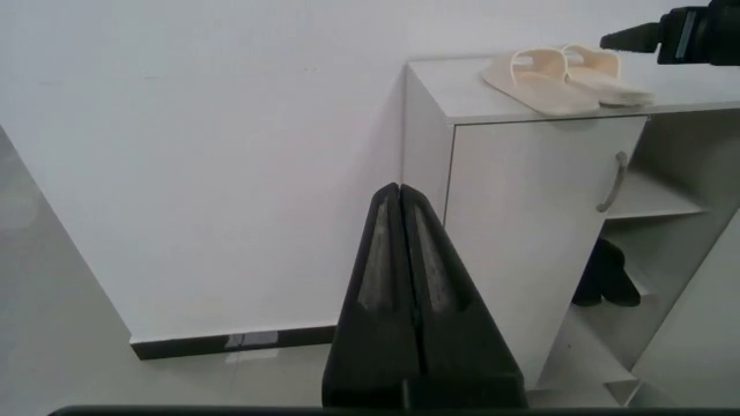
What distance separates the cabinet @ <520, 220> from the camera? Roughly is fine.
468 millimetres.
distance camera the point at <577, 374>
Roughly is fine.
738 millimetres.
How far does the camera sit from the black slippers @ <609, 277>? Roughly is fine.
661 millimetres.
how far past the point at <461, 170> is the point at <132, 229>, depth-wise
Roughly is fine.
277 millimetres.
What's the distance from my viewpoint to the point at <214, 148>? Roughly is fine.
604 millimetres.
